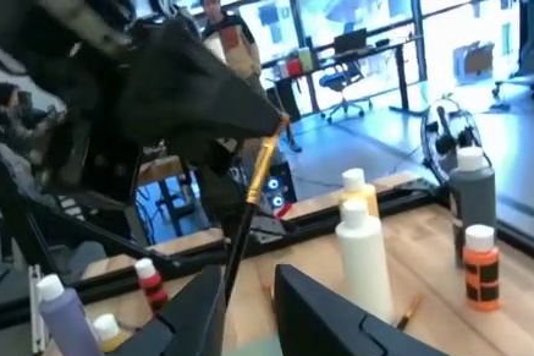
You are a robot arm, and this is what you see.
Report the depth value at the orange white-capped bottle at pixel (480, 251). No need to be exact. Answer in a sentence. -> By my estimate, the orange white-capped bottle at pixel (480, 251) is 17in from the camera.
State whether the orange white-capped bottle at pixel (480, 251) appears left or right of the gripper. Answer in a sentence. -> The side of the gripper that the orange white-capped bottle at pixel (480, 251) is on is the right.
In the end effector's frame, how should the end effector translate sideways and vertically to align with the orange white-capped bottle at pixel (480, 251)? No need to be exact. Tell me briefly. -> Shift 11in to the right and 5in down.
